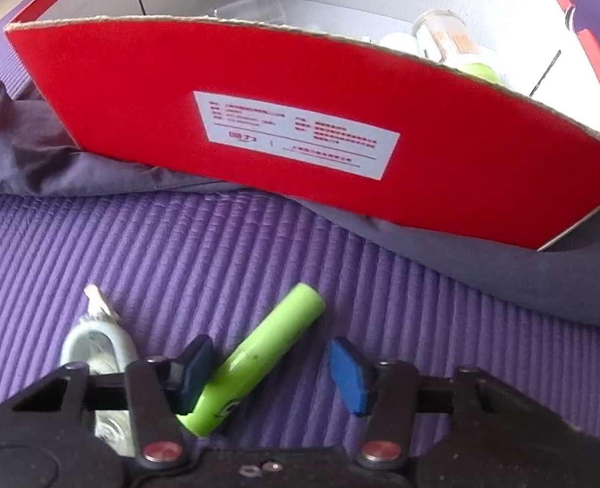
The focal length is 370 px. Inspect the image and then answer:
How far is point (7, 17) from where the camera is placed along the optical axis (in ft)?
1.164

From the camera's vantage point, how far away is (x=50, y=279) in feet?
0.573

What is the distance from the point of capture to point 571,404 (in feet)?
0.497

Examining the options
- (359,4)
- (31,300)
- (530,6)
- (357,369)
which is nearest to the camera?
(357,369)

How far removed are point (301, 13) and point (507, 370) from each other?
11.65 inches

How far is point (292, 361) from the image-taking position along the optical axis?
6.40 inches

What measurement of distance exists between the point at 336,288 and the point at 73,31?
164mm

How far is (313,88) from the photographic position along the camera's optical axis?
0.117m

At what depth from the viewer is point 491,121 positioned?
0.105m

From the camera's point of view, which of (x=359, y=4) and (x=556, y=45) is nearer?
(x=556, y=45)

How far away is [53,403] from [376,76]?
127mm

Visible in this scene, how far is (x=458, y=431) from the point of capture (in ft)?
0.194

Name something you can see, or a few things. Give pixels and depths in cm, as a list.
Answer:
- green marker (254, 359): 14.4 cm

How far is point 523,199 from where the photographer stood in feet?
0.448

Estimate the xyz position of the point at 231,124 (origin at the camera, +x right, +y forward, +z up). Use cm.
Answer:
(-2.8, 14.8, 5.0)

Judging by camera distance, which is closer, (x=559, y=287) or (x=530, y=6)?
(x=559, y=287)

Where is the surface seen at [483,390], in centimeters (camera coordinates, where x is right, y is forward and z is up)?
(4.7, 8.0, -3.6)

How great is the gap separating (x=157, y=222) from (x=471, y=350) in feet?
0.585
